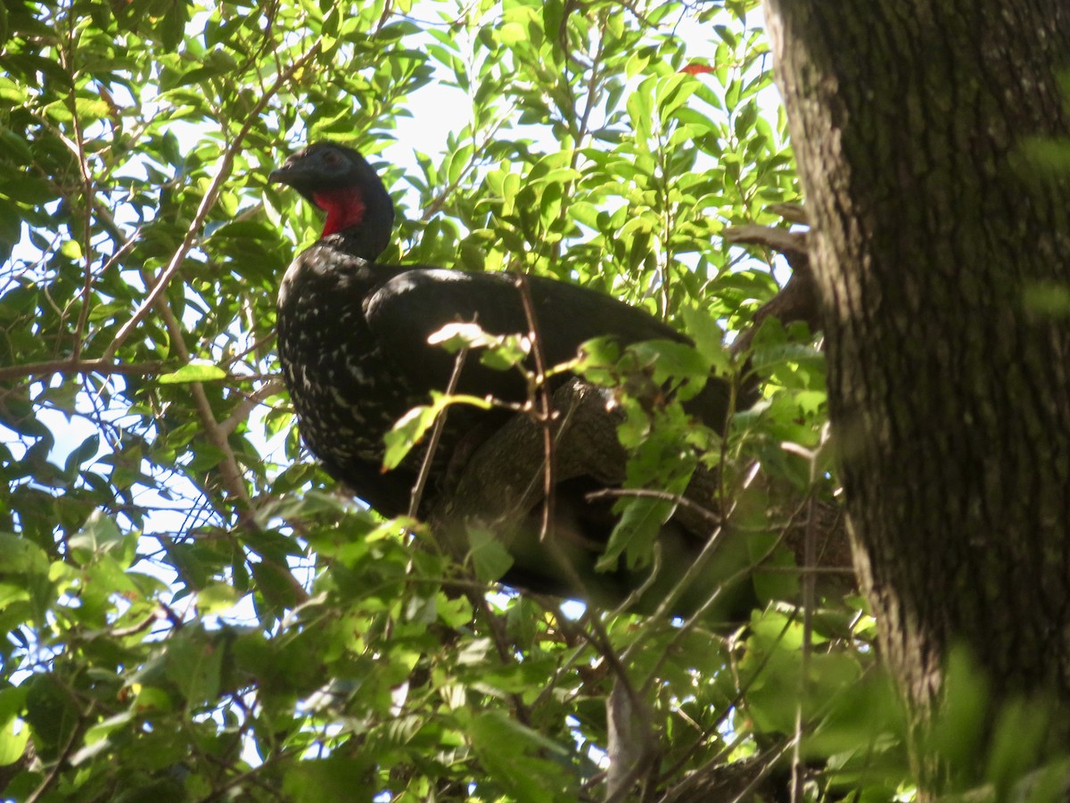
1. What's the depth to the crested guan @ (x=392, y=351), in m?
The z-distance from the camera to the crested guan @ (x=392, y=351) is 2.098 m.
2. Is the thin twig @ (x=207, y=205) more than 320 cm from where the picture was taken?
No.
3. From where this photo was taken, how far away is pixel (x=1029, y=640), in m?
In this image, the depth of pixel (x=1029, y=640) is roughly 1.308 m.
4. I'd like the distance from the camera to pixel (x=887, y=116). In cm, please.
Seen from the camera, pixel (x=887, y=116) lies at a depth of 134.0 cm.
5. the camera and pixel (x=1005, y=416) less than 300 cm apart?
Yes.
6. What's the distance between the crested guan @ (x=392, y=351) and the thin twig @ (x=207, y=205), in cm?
The estimated distance from the thin twig @ (x=207, y=205) to the crested guan @ (x=392, y=351) is 28.0 cm.
